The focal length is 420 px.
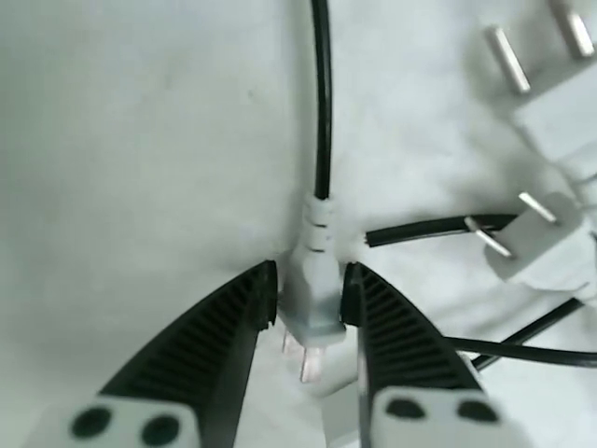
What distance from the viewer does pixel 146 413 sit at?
73 millimetres

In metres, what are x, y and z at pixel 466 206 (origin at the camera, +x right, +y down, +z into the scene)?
(0.047, -0.003, 0.116)

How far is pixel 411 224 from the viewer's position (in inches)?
4.64

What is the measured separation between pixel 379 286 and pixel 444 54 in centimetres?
5.8

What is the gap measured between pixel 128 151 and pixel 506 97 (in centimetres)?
9.1

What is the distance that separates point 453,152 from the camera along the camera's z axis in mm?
106

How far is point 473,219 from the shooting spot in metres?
0.117

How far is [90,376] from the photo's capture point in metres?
0.158

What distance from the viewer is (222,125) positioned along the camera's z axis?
102 mm

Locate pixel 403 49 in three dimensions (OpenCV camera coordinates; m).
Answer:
(0.024, -0.036, 0.092)

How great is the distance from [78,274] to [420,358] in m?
0.101

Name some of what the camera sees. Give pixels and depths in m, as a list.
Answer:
- white plug (312, 299): 0.118 m

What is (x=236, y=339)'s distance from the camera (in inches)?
3.89

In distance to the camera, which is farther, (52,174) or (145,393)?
(52,174)

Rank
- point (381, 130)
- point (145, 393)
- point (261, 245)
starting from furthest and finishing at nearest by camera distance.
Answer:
1. point (261, 245)
2. point (381, 130)
3. point (145, 393)

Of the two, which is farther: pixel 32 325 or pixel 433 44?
pixel 32 325

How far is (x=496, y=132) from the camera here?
10.3 cm

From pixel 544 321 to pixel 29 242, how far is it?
6.25 inches
